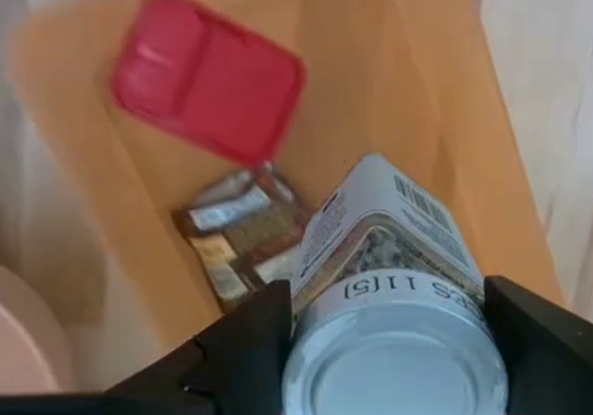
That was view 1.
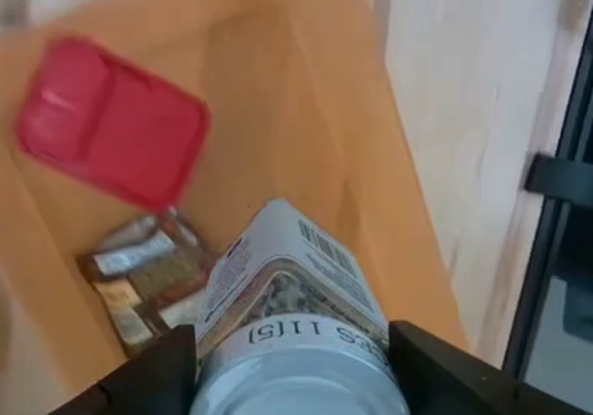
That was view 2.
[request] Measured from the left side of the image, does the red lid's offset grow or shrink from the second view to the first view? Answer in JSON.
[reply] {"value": "grow"}
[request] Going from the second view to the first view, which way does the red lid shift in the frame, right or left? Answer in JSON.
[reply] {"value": "right"}
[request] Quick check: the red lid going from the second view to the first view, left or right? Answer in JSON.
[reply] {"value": "right"}
